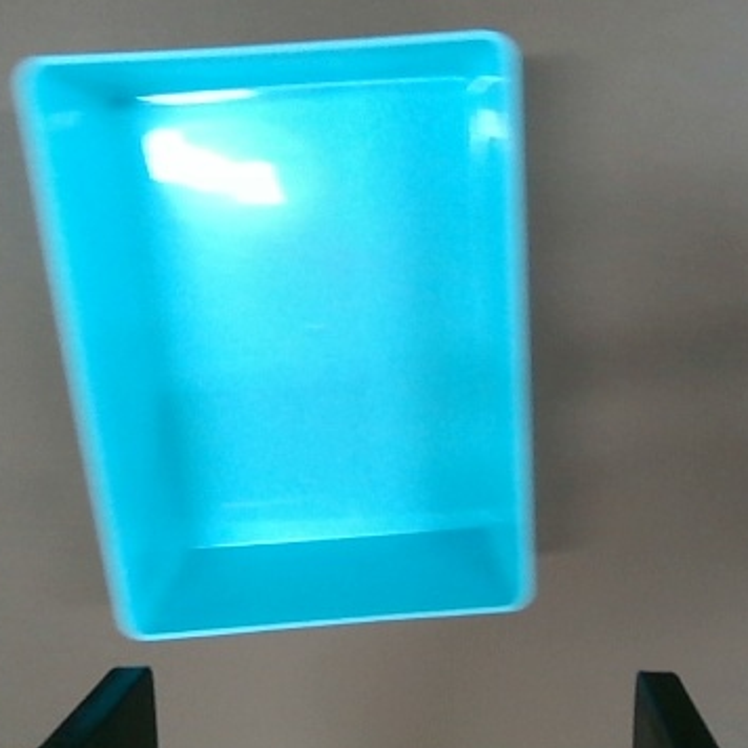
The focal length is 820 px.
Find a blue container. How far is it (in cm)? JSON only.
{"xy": [282, 227], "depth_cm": 51.6}
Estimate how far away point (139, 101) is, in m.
0.490
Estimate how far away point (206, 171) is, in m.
0.503
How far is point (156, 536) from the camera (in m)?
0.526
